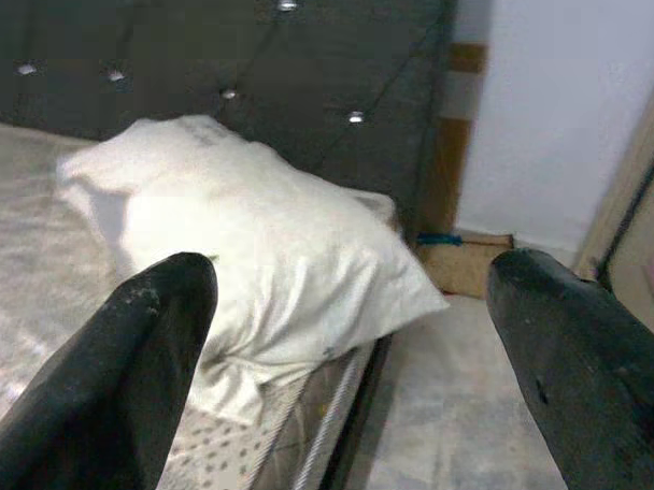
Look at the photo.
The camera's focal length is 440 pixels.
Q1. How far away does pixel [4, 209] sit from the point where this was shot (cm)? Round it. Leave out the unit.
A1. 83

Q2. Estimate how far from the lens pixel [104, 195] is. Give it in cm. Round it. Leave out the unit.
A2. 64

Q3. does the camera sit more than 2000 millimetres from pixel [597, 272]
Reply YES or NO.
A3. NO

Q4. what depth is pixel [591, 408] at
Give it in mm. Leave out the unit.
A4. 66

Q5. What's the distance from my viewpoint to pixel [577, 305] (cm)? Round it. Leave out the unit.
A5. 7

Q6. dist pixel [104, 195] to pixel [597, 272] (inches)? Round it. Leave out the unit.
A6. 46

